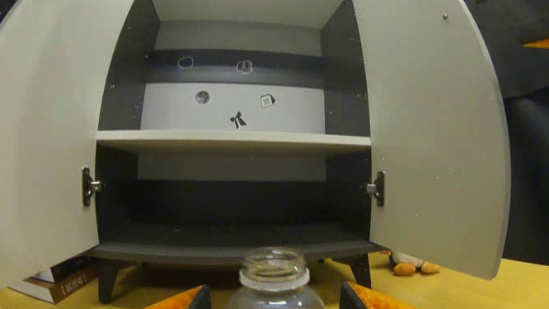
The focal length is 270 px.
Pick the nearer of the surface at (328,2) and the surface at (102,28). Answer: The surface at (102,28)
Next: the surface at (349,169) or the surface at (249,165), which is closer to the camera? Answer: The surface at (349,169)
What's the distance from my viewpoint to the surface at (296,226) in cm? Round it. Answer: 56 centimeters
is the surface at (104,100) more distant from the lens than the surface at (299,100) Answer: No
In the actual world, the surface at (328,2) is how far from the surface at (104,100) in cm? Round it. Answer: 57 centimeters
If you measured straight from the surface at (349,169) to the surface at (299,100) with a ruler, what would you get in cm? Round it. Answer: 27 centimeters
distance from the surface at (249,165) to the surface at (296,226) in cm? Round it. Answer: 19 centimeters
